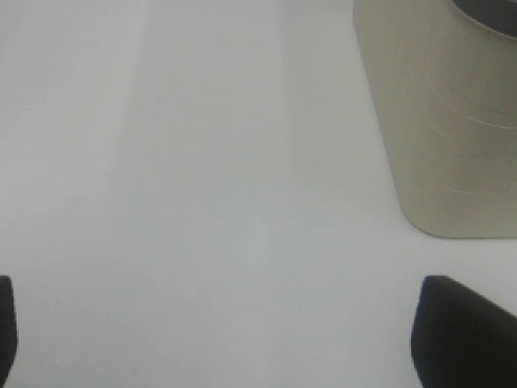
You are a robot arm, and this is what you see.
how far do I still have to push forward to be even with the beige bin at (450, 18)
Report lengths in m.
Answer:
Roughly 0.193 metres.
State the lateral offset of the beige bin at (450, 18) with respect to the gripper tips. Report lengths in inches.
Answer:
5.2 inches right or so.
